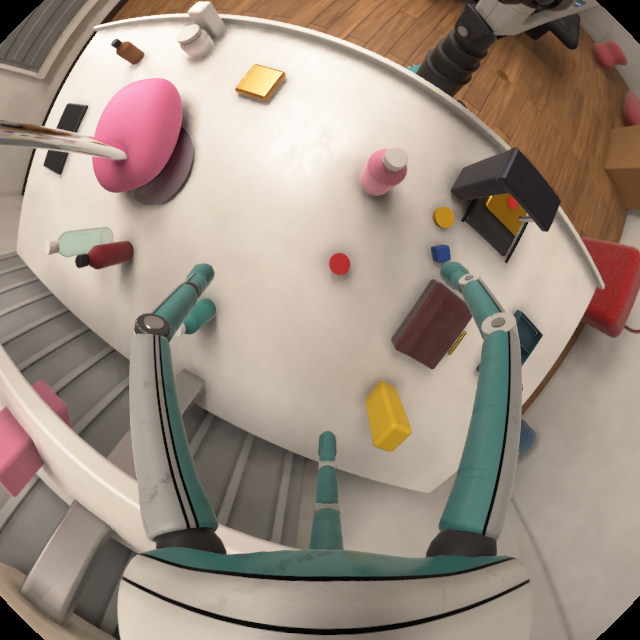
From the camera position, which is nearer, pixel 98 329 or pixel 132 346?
pixel 132 346

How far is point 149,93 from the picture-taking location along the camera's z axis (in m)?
0.28

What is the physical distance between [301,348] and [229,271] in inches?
9.93

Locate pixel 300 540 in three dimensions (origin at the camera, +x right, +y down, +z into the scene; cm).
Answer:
(-6.2, 69.9, 59.2)

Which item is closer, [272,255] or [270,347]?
[272,255]

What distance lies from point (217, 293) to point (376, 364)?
1.408ft

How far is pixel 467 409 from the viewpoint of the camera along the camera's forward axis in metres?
0.67

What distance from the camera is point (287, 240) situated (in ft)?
1.74

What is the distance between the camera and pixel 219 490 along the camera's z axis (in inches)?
22.43

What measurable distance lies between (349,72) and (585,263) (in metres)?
0.89

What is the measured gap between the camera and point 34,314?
540 millimetres

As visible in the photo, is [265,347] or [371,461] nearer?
[265,347]

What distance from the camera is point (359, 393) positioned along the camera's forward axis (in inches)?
25.79

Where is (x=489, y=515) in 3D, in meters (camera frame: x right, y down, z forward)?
(0.033, 0.038, 0.031)

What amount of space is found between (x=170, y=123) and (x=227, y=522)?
965 mm

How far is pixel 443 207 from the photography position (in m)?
0.47

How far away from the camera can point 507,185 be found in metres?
0.28

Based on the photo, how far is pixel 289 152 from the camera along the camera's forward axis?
0.46m

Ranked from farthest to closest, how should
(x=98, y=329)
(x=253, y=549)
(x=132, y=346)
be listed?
1. (x=98, y=329)
2. (x=253, y=549)
3. (x=132, y=346)

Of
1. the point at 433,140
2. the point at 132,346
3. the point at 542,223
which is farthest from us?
the point at 433,140

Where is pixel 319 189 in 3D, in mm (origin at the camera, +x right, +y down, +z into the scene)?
(-1, -276, 491)

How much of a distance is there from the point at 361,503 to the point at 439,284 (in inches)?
35.27

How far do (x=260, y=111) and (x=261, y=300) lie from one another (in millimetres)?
451
